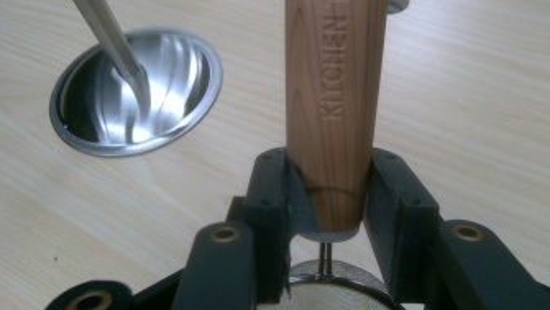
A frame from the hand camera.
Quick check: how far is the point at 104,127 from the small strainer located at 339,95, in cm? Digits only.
25.7
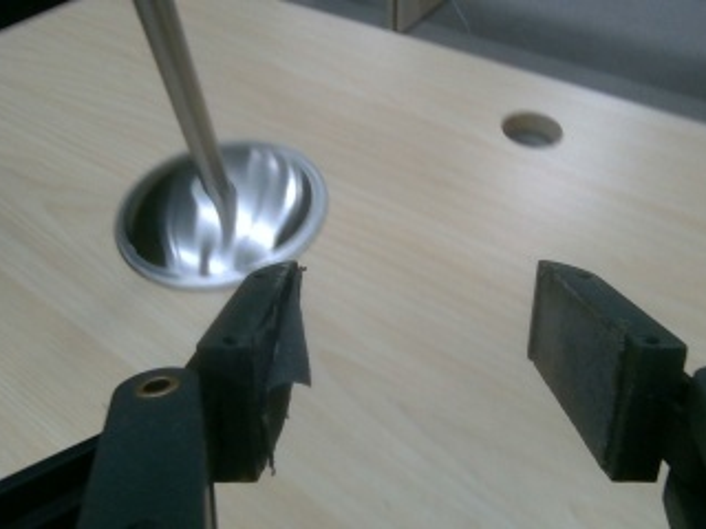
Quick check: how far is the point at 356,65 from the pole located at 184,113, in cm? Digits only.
23.0
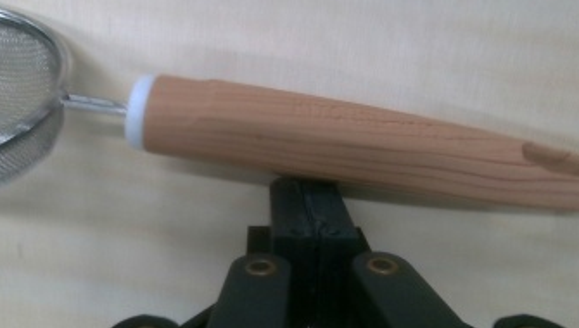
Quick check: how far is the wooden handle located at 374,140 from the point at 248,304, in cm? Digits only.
6.4
